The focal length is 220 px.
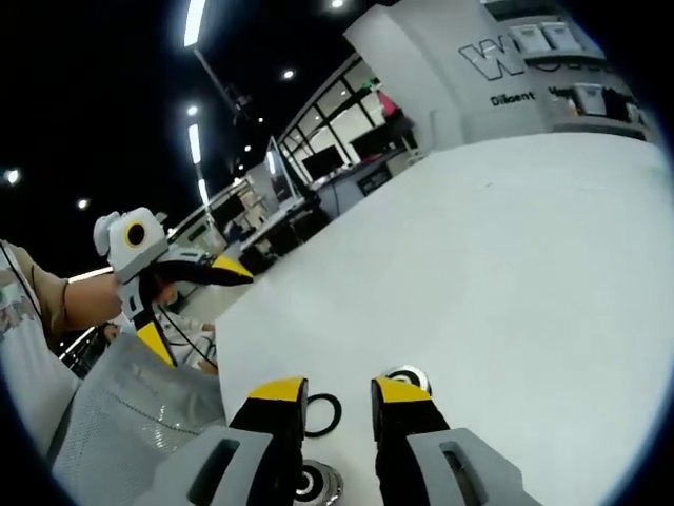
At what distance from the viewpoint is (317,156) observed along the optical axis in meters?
2.38

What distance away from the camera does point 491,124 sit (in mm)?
717

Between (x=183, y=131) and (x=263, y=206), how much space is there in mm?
2244

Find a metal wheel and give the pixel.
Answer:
[316, 484]

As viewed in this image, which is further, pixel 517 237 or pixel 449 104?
pixel 449 104

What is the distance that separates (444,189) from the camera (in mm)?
461

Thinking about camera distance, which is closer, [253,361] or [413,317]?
[413,317]

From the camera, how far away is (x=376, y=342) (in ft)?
0.70

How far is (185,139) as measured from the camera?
213.6cm

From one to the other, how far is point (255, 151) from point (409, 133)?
3396mm

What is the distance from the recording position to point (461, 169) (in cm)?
53.3

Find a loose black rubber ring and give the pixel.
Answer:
(321, 413)

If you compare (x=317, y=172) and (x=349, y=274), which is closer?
(x=349, y=274)

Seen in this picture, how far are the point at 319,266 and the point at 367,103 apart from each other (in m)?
3.35

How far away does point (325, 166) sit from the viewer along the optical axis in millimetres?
2434

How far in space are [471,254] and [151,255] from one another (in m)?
0.38

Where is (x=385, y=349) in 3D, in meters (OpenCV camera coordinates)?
(0.044, 0.078, 0.200)

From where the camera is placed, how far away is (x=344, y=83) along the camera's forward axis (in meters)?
2.60

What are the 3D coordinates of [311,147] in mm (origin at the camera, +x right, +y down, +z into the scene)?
(-573, -2436, 3992)
